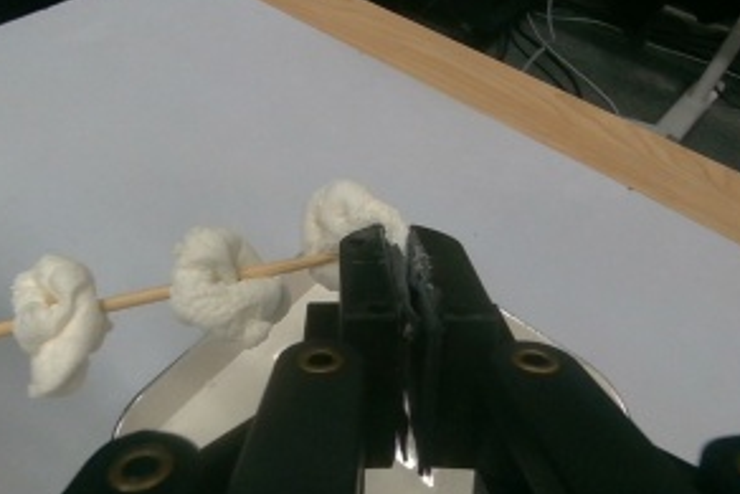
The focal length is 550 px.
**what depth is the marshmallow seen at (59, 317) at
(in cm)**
9.7 cm, roughly.

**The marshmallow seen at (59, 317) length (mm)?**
It comes to about 24 mm.

